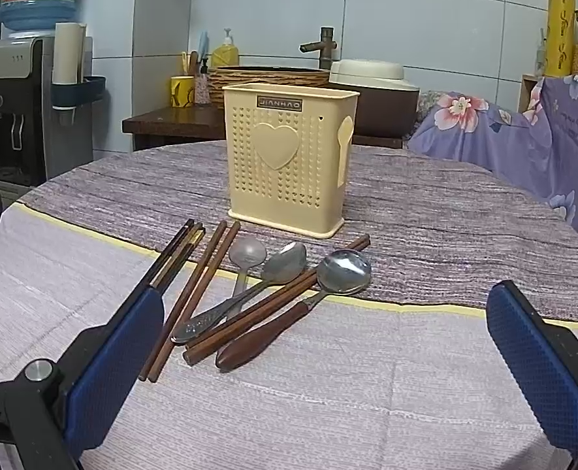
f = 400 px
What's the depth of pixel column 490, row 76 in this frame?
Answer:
125.0 cm
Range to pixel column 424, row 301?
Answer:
32.9 cm
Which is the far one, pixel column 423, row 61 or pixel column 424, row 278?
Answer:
pixel column 423, row 61
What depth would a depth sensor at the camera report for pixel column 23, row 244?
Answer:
38.2 cm
